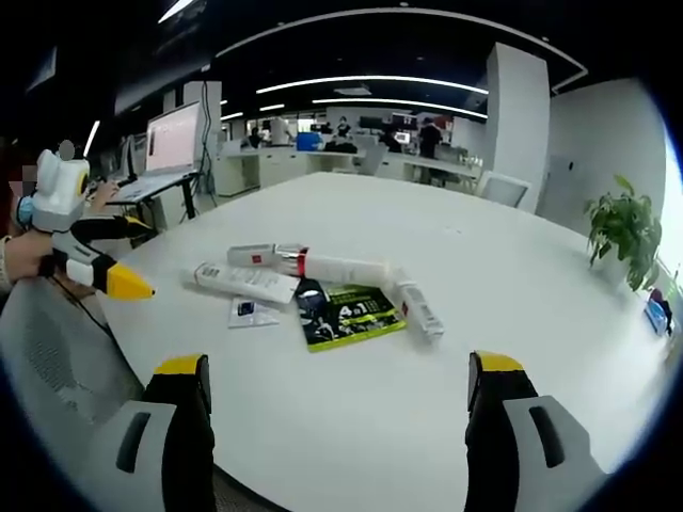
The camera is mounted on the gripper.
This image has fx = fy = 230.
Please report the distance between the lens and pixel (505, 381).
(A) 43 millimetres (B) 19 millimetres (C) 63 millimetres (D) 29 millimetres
C
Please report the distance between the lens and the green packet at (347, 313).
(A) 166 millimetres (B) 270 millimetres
B
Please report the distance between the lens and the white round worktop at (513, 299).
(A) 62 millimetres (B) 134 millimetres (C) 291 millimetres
C
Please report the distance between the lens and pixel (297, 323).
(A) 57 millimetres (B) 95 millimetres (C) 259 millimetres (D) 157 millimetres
C
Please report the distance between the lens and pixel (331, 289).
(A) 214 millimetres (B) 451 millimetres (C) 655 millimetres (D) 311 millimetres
D
